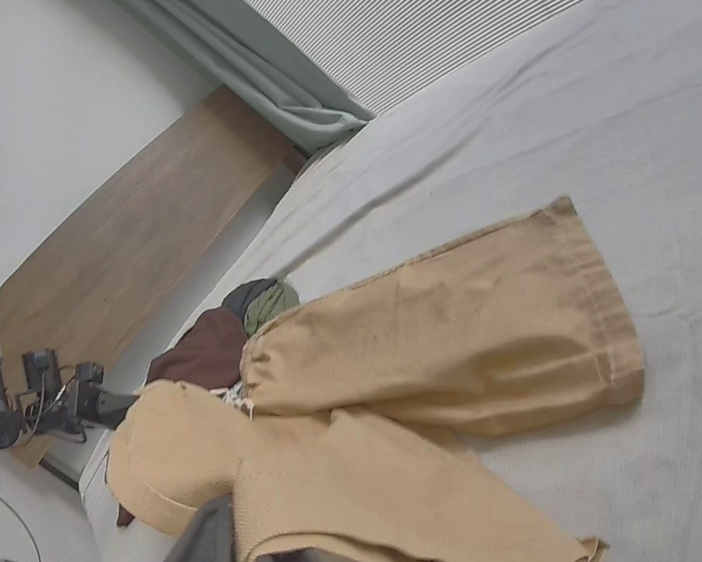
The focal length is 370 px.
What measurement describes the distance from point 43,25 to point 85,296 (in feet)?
3.44

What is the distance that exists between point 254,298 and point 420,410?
45.1cm

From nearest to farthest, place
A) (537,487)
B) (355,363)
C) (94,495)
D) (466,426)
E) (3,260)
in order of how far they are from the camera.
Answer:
(537,487) < (466,426) < (355,363) < (94,495) < (3,260)

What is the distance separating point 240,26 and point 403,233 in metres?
1.06

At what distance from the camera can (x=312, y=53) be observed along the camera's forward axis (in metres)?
1.23

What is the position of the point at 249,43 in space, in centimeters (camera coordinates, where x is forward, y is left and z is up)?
(114.9, 30.6, 84.0)

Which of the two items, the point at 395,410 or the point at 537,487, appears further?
the point at 395,410

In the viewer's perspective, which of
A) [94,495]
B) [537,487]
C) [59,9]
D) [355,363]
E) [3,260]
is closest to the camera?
[537,487]

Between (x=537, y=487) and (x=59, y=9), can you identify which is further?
(x=59, y=9)

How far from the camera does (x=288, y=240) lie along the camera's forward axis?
2.970 feet

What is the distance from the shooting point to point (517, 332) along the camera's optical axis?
10.98 inches

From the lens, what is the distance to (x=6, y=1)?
2.543ft

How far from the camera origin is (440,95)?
0.97 m

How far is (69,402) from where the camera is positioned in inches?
15.58

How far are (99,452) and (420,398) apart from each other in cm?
88.3

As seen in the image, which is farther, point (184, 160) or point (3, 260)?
point (184, 160)

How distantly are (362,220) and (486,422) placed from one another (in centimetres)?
49.6

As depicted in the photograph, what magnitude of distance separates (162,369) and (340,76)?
116.1 cm

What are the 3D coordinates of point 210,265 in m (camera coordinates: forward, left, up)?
(1.176, 0.462, 0.057)

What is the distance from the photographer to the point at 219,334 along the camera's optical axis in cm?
64.9

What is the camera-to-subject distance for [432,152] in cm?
71.6

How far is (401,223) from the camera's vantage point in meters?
0.59

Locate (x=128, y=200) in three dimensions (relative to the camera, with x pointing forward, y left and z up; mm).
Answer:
(1008, 680, 269)
